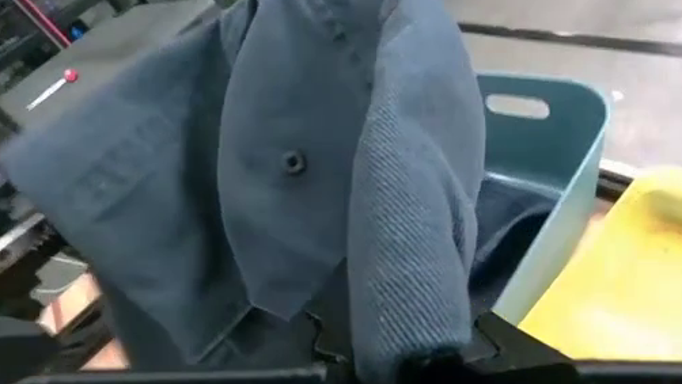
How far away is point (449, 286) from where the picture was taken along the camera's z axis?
7.1 centimetres

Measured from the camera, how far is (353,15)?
0.411ft

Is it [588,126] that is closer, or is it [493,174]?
[588,126]

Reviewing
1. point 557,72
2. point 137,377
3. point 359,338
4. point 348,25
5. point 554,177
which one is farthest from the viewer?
point 557,72

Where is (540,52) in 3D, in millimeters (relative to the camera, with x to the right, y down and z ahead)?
(947, -665, 2093)

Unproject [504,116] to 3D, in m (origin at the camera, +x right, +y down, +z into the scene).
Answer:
(0.160, -0.074, 0.430)

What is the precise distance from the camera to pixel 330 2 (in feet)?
0.413

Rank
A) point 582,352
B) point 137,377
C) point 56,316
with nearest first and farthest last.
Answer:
point 137,377 → point 582,352 → point 56,316

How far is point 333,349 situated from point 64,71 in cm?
135.9

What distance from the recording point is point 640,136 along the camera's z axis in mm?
1524

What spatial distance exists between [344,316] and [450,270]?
0.063ft

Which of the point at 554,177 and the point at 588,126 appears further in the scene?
the point at 554,177

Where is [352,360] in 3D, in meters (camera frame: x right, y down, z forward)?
(0.002, 0.023, 0.060)

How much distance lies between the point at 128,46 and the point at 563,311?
109.7cm

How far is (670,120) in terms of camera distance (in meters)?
1.518

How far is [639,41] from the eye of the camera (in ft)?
6.094

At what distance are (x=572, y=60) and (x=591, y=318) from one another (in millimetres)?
1943

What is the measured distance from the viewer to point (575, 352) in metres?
0.327

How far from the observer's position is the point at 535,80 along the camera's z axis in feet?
1.210

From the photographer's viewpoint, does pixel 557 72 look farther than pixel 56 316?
Yes

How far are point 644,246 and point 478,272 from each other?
0.132m

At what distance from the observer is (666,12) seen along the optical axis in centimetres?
190.5

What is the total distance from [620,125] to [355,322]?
1849 millimetres
